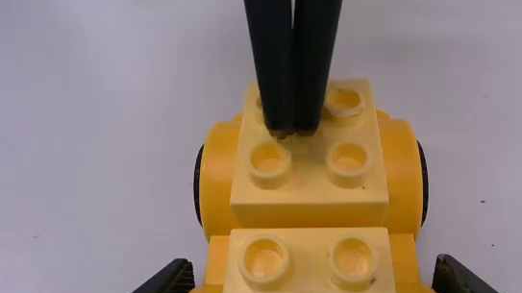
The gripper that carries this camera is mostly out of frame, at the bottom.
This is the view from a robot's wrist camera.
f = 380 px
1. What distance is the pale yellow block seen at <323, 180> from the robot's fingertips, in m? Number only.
0.030
